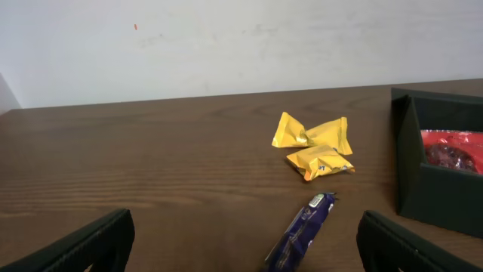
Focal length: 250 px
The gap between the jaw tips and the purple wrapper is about 16 cm.
